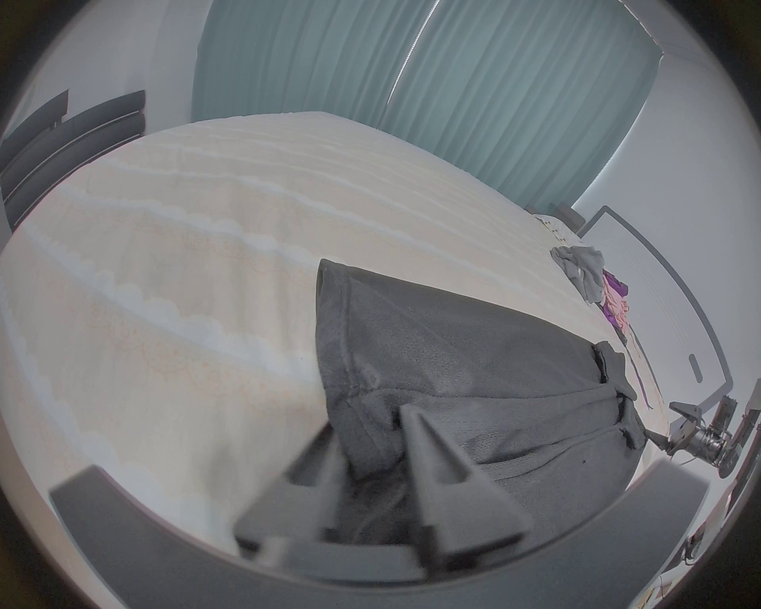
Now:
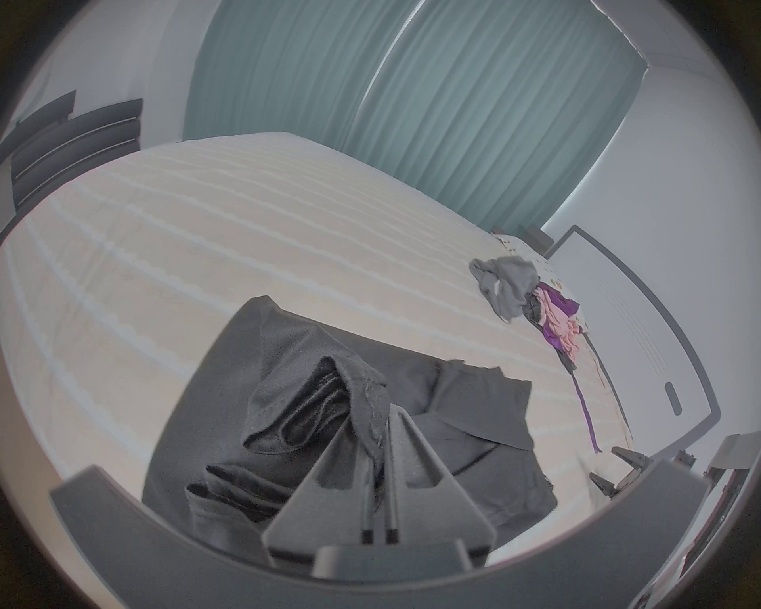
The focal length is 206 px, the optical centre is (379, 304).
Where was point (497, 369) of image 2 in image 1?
[608, 345]
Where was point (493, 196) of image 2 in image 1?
[528, 175]
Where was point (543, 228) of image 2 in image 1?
[574, 207]
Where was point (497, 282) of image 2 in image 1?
[579, 270]
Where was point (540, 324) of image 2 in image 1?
[601, 304]
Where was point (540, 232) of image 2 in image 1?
[571, 210]
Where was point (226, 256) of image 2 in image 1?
[452, 261]
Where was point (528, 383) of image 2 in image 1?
[621, 354]
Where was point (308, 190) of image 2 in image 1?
[423, 178]
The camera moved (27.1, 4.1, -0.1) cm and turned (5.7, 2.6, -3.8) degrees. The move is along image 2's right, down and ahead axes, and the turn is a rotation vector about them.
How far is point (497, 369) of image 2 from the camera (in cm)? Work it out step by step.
Same point in image 1: (608, 345)
Lens distortion: too large to triangulate
Estimated depth ≈ 29.2 cm
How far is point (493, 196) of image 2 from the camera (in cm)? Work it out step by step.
Same point in image 1: (528, 175)
Lens distortion: too large to triangulate
Estimated depth ≈ 133.5 cm
